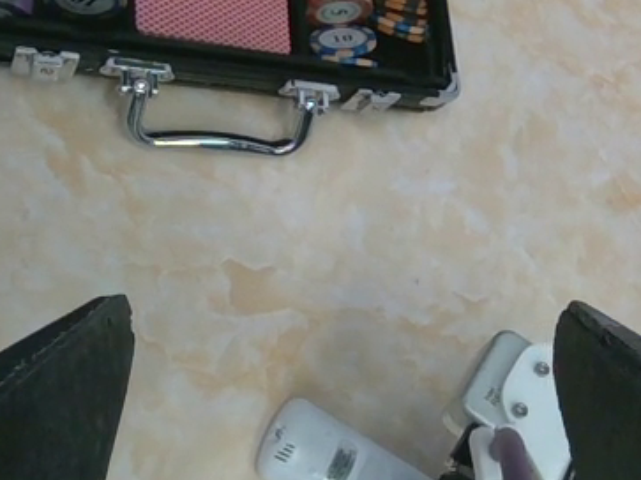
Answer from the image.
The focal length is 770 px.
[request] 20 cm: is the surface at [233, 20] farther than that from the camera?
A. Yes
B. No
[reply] A. Yes
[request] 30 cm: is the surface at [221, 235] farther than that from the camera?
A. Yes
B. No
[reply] A. Yes
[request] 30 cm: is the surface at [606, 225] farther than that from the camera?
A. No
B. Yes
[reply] B. Yes
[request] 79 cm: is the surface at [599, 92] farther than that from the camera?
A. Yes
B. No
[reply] B. No
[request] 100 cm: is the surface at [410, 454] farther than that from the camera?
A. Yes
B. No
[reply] B. No
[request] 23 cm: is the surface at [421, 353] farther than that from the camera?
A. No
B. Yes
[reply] B. Yes
